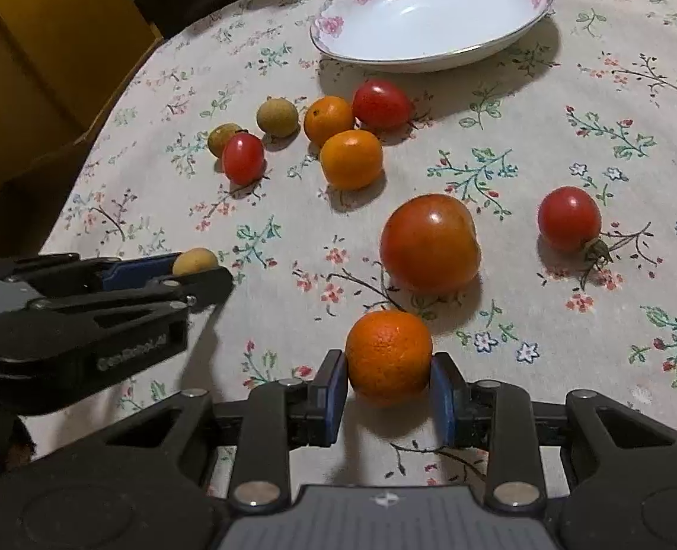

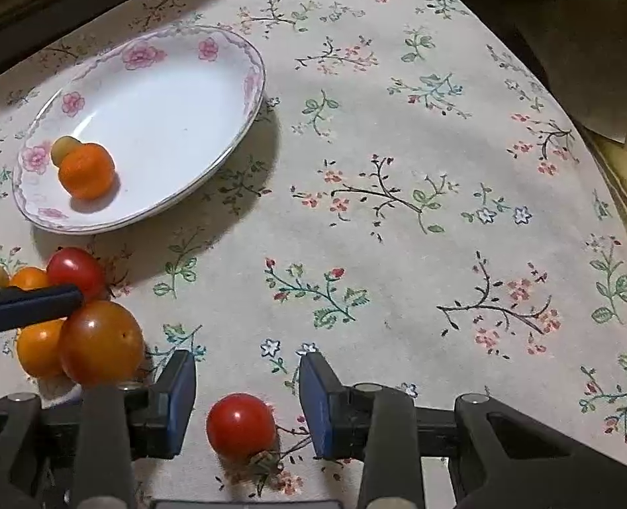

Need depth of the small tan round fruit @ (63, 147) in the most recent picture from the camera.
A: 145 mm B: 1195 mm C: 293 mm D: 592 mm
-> C
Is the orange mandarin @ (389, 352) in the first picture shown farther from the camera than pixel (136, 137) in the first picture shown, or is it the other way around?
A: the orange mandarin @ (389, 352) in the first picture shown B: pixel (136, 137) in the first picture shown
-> B
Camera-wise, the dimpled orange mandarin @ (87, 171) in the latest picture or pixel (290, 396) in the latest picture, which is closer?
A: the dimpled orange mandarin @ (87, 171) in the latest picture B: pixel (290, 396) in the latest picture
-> B
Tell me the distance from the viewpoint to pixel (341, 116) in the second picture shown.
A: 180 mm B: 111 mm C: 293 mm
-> C
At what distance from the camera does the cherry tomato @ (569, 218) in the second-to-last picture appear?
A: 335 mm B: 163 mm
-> B
